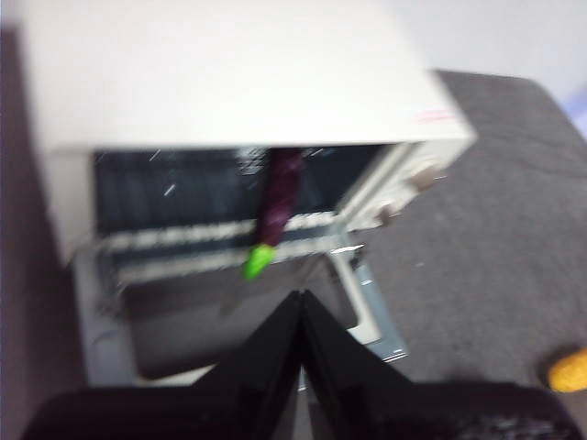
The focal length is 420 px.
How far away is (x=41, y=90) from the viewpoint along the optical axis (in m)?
0.254

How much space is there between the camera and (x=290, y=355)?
99 millimetres

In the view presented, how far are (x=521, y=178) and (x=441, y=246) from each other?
28.3 cm

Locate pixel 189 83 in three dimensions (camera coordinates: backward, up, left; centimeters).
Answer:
(-30.1, 9.9, 8.0)

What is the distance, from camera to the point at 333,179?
19.45 inches

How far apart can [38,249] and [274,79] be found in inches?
10.89

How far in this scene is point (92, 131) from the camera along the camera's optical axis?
0.823 feet

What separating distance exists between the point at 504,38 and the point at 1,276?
938mm

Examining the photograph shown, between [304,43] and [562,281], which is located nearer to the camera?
[304,43]

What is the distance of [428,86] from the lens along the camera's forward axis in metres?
0.415

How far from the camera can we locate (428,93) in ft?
1.342

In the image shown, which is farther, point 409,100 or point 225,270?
point 225,270

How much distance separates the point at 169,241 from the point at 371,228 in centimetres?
27.9

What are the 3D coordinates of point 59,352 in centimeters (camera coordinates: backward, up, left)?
(-36.2, -11.4, 20.9)

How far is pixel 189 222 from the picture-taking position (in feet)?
1.378

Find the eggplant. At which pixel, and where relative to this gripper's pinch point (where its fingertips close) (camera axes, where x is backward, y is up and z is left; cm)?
[280,193], offset (-26.4, 5.5, 2.0)

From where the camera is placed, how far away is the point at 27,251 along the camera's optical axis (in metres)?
0.396

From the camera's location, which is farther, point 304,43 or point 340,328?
point 304,43
